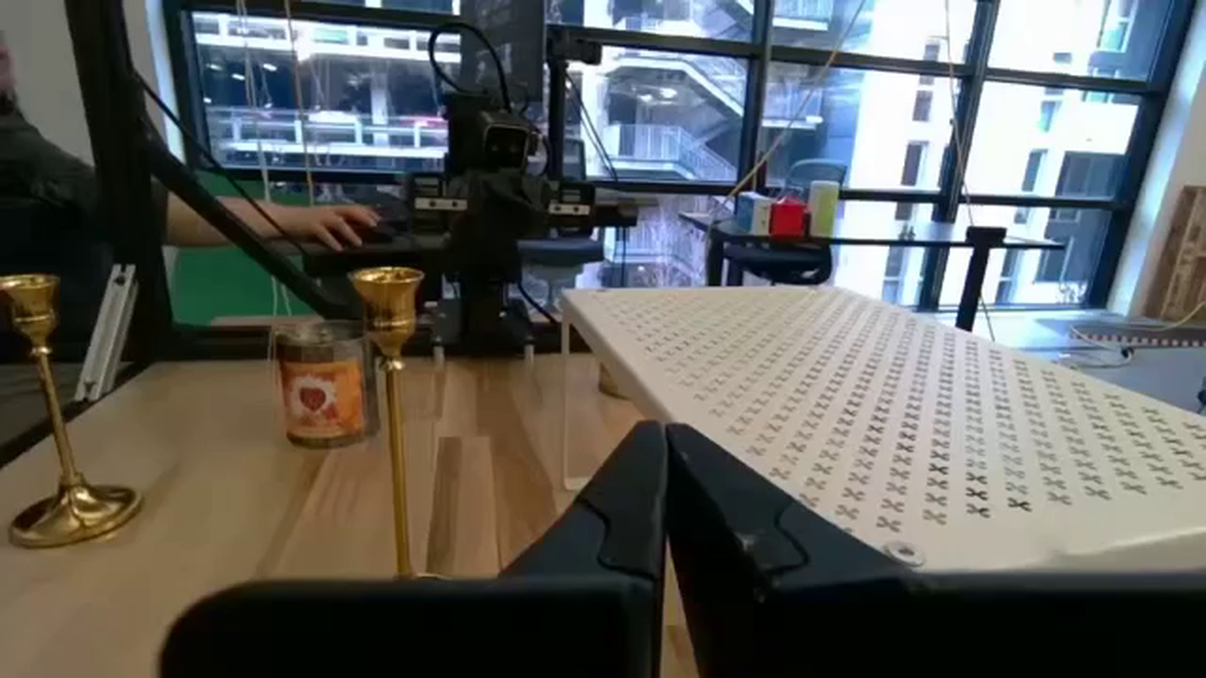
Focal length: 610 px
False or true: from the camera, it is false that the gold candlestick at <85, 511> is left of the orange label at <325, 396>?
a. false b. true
a
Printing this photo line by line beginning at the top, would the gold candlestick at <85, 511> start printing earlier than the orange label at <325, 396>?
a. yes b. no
b
